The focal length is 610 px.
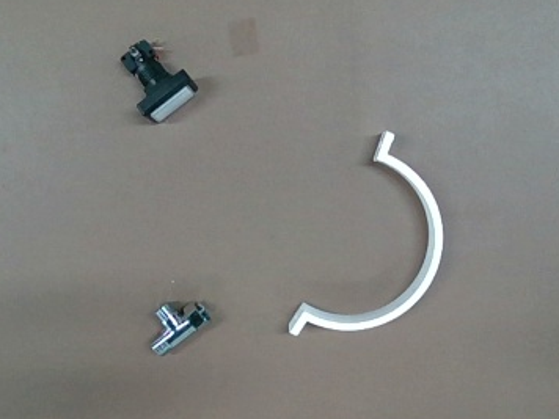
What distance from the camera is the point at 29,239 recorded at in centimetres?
54.5

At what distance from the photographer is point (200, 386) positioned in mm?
554

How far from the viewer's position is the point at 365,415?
55.7 centimetres

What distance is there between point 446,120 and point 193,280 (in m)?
0.263

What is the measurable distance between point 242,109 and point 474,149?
0.205 m

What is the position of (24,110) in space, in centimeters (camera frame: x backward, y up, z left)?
(-53.8, 8.7, 22.6)

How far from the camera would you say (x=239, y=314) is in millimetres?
550

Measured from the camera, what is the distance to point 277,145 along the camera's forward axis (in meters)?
0.541

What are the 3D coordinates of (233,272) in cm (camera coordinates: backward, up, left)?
(-54.8, -5.7, 4.2)

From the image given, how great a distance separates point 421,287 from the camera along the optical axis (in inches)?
21.04

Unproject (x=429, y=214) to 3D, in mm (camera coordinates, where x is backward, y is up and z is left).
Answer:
(-534, -5, -129)

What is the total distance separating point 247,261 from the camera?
0.547 m

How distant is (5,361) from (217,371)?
0.658 ft

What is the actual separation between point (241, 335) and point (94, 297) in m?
0.139

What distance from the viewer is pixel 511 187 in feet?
1.788

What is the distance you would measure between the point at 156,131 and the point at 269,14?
139 mm

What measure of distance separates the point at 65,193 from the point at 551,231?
17.14 inches

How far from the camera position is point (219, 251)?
547mm
